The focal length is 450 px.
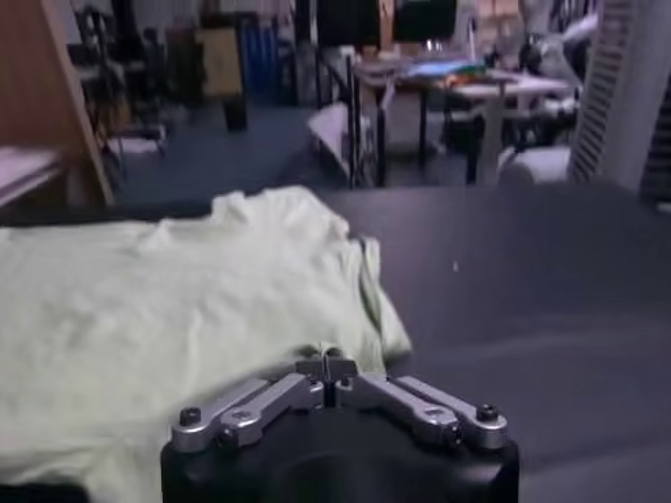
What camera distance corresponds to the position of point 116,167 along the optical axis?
4.069m

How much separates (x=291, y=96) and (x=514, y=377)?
679.8 cm

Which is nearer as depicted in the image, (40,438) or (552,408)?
(40,438)

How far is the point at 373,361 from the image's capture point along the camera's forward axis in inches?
13.83

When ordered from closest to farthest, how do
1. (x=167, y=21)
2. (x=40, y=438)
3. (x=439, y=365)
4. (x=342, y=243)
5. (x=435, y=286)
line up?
(x=40, y=438)
(x=439, y=365)
(x=435, y=286)
(x=342, y=243)
(x=167, y=21)

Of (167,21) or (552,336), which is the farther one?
(167,21)

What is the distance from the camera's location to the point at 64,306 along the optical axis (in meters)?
0.414

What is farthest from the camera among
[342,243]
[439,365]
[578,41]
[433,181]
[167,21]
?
[167,21]

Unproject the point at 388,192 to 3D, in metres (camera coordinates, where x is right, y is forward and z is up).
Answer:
(0.081, 0.705, 0.092)

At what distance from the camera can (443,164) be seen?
3.515 m

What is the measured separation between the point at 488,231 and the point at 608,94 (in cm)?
86.3

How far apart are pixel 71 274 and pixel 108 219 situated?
0.206 meters

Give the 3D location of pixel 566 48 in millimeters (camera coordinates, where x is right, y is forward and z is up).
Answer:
(1144, 2325, 1009)

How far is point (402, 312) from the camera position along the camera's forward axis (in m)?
0.423

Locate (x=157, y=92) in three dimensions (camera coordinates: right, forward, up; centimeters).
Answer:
(-248.5, 611.6, 222.2)

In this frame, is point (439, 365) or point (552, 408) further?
point (439, 365)

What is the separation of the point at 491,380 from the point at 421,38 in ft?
13.180

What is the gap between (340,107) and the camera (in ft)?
11.696

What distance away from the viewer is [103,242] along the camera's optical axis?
567 mm

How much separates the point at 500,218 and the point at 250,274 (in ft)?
1.109

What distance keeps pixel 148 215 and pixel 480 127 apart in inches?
81.66

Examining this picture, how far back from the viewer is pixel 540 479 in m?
0.267

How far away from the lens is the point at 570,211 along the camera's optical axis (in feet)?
1.992
